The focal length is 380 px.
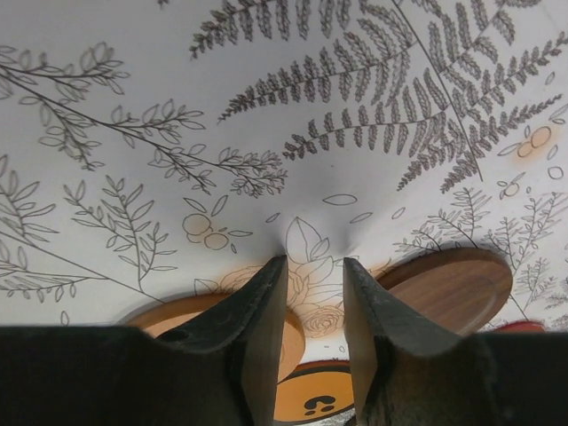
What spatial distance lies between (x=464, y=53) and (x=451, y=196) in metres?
0.056

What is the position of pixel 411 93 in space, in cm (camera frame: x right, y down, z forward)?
(3.8, -3.5, 11.0)

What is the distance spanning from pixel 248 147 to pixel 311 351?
0.432ft

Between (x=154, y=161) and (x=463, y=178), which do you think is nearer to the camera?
(x=154, y=161)

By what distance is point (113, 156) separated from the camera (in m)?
0.108

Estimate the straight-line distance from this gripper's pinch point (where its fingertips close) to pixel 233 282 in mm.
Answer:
32

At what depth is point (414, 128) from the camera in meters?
0.118

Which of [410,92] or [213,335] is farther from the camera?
[410,92]

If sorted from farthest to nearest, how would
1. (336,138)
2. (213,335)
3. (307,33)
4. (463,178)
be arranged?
(463,178) → (336,138) → (307,33) → (213,335)

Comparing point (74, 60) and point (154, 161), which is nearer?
point (74, 60)

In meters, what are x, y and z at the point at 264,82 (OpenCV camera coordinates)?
(-0.005, -0.034, 0.101)

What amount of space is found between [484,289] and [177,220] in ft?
0.492

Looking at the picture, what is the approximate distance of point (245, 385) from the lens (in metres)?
0.067

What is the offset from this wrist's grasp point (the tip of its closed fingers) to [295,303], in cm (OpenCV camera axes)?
(-0.6, 2.0, 2.2)

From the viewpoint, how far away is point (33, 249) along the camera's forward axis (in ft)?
0.411

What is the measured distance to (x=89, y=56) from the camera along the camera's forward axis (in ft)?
0.298

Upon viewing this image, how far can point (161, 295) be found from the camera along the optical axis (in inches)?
5.91

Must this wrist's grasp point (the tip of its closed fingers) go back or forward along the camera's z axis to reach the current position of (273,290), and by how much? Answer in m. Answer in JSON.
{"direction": "back", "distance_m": 0.040}

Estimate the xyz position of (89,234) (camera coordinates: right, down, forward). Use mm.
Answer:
(-61, 7, 125)

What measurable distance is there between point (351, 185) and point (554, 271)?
0.148 m

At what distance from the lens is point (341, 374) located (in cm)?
22.4

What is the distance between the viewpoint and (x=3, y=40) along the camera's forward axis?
0.087 meters

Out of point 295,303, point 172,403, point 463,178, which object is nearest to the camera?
point 172,403

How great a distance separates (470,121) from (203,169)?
0.284 ft

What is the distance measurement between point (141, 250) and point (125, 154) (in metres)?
0.038

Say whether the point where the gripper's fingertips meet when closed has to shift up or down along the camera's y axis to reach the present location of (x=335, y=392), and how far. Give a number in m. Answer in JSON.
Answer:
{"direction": "down", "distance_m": 0.095}

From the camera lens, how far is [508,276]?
0.178 meters
